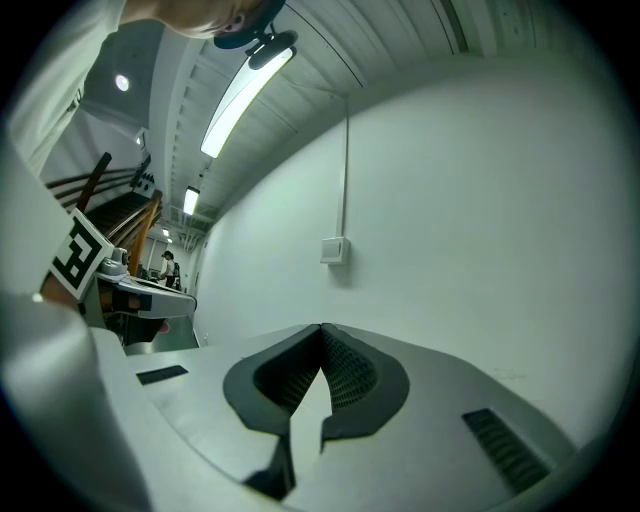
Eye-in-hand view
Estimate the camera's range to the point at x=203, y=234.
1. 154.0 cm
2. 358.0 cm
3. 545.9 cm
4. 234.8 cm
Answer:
2
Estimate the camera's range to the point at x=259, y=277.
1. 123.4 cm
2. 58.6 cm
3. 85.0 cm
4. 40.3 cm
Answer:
3
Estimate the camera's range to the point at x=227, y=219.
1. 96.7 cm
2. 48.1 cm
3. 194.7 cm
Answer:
3
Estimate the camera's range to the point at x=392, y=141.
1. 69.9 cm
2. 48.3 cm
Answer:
2
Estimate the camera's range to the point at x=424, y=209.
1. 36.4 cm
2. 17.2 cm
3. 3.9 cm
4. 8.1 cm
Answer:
1
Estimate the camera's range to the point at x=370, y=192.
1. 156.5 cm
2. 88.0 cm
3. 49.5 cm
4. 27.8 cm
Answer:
3
